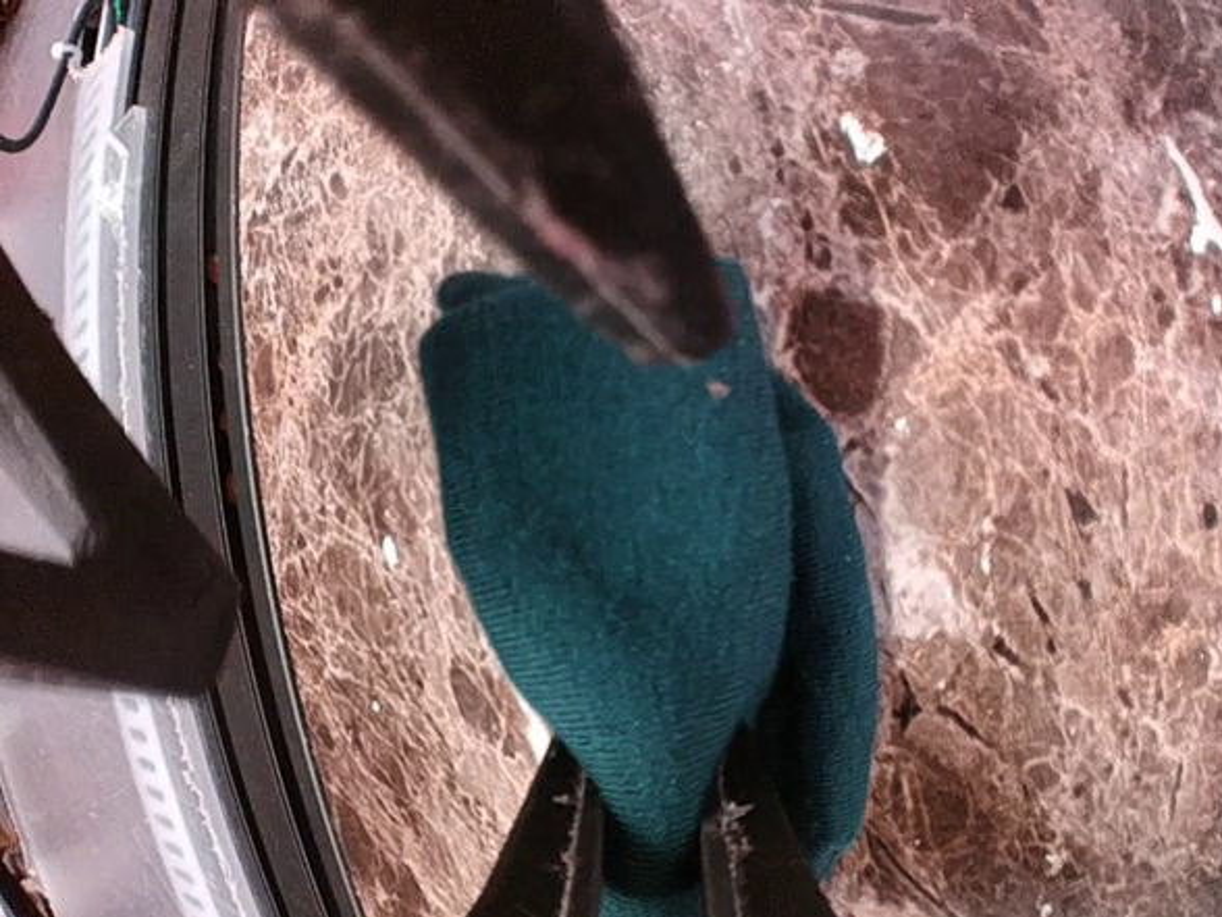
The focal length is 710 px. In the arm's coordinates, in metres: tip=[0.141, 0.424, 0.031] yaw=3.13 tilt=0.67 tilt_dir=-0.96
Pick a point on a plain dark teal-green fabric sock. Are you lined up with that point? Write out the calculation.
Plain dark teal-green fabric sock: at (653, 539)
Spot straight below the gripper: (716, 698)
Offset right in the image ≈ 0.005 m, after correcting for the viewing angle (in raw pixels, the point is left of the landing spot)
Offset up in the image ≈ 0.028 m
Image right, in the arm's axes = (cos(yaw), sin(yaw)) = (cos(3.13), sin(3.13)) = (-1.000, 0.012)
Image up, in the arm's axes = (-sin(yaw), cos(yaw)) = (-0.012, -1.000)
Move = offset right × image right + offset up × image up = 0.005 × (-1.000, 0.012) + 0.028 × (-0.012, -1.000) = (-0.005, -0.028) m
Goal = tip + move = (0.141, 0.424) + (-0.005, -0.028) = (0.136, 0.396) m
Length of the move = √((-0.005)² + (-0.028)²) = 0.028 m
Lined up (within 0.02 m)? 0.028 ≥ 0.02, so no
